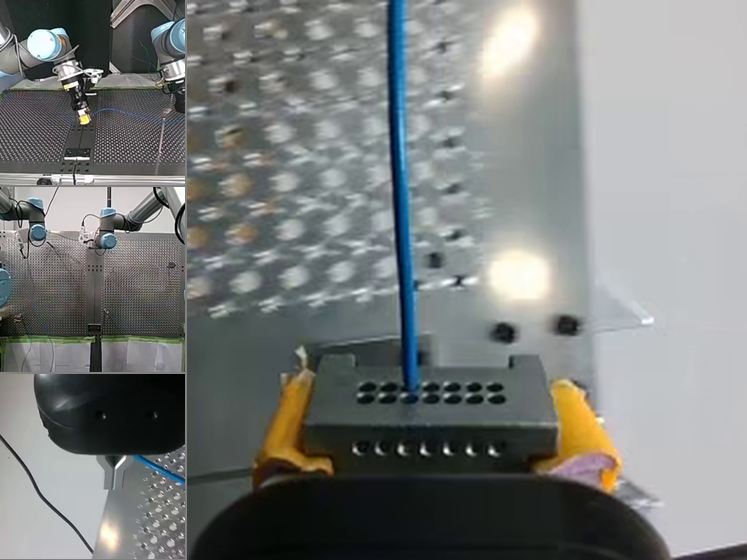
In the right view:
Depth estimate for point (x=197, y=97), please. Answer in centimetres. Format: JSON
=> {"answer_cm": 28.1}
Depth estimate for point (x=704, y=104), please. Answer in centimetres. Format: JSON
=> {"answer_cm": 35.9}
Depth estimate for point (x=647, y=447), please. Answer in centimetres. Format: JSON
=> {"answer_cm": 37.2}
